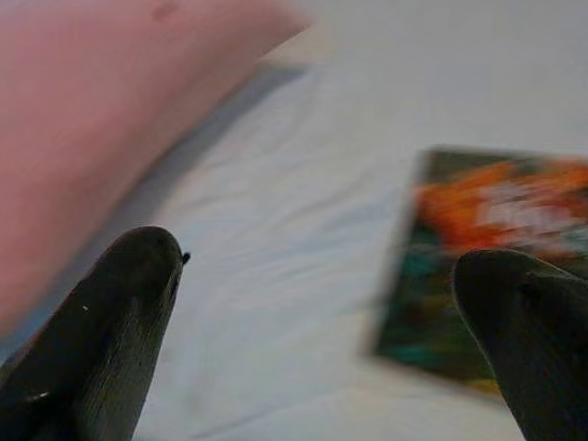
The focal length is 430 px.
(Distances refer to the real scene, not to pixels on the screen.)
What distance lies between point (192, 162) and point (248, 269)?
0.447 feet

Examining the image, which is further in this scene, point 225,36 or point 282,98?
point 282,98

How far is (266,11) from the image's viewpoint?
40.2 cm

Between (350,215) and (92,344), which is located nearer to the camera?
(92,344)

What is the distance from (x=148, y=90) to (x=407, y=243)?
210 mm

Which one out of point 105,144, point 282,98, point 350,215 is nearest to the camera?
point 105,144

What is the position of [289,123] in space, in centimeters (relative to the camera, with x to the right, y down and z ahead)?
(-0.6, -9.5, 43.1)

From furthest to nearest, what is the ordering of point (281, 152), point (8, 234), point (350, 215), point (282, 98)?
1. point (282, 98)
2. point (281, 152)
3. point (350, 215)
4. point (8, 234)

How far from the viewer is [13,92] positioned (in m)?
0.248

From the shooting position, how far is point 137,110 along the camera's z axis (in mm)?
292

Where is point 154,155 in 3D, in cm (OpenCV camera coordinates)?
(-10.8, -5.0, 33.6)

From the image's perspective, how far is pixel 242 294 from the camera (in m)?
0.296

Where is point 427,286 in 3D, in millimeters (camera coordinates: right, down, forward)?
(85, 43, 282)

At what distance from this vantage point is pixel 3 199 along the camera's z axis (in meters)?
0.230

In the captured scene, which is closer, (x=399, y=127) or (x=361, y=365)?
(x=361, y=365)

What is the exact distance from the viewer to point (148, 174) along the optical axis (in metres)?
0.385

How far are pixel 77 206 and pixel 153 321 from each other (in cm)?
20.4

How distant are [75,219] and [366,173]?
22.5 cm

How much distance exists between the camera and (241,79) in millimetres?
420

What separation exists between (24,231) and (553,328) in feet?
0.822

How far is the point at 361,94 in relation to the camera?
1.508 feet

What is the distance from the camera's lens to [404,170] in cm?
36.8

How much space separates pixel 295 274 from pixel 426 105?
0.242 m
